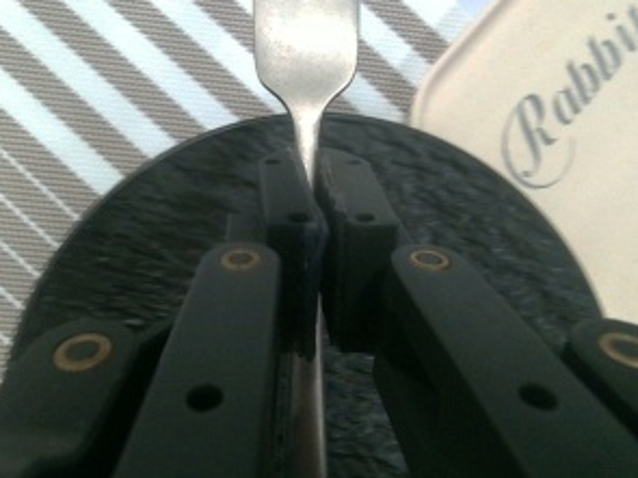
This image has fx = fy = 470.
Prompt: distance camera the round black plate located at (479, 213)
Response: 16.9 centimeters

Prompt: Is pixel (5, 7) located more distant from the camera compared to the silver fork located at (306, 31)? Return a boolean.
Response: true

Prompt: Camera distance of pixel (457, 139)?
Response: 18.7 centimeters

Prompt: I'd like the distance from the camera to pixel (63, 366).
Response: 5.8 centimeters

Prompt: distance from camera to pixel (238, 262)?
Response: 7.9 centimeters

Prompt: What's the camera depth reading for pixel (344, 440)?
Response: 16.7 centimeters

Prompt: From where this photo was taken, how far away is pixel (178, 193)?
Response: 15.3 centimeters

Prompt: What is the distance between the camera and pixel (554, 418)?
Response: 5.3 centimeters

